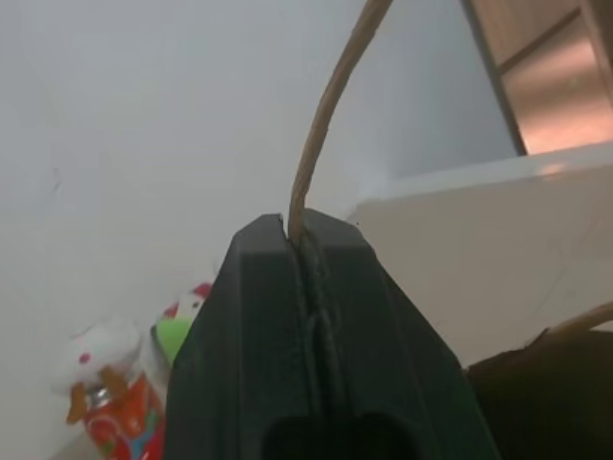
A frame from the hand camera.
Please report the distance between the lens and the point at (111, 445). about 44.0 centimeters
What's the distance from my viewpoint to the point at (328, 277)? about 7.3 centimeters
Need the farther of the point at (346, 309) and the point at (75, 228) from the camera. the point at (75, 228)
